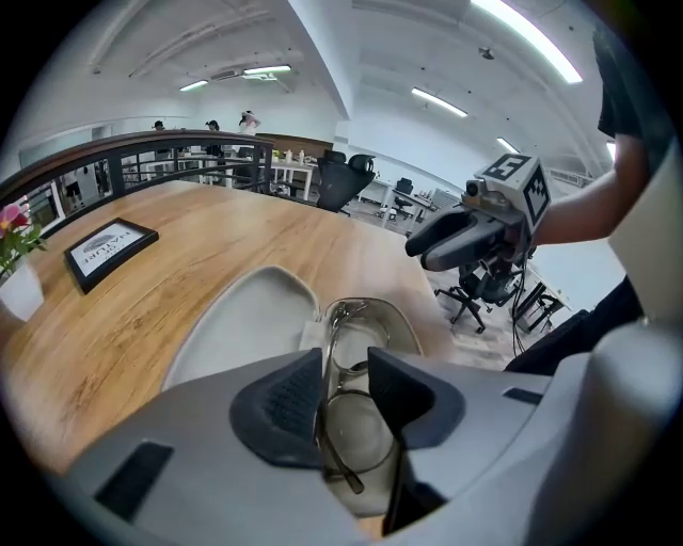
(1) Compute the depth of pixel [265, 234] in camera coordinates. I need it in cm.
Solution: Approx. 27.8 cm.
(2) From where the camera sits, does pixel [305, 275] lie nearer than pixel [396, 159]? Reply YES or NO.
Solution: YES.
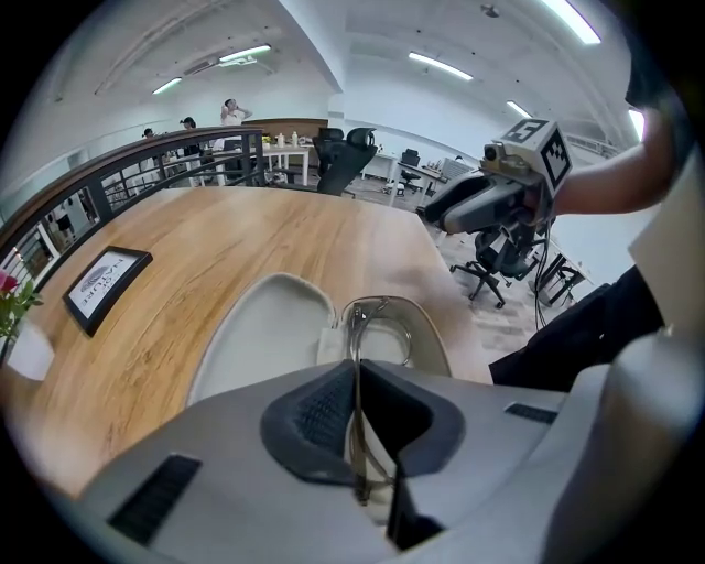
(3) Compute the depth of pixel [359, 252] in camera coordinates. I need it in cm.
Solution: Approx. 25.7 cm.
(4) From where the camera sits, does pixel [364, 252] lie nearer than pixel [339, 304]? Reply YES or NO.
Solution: NO.
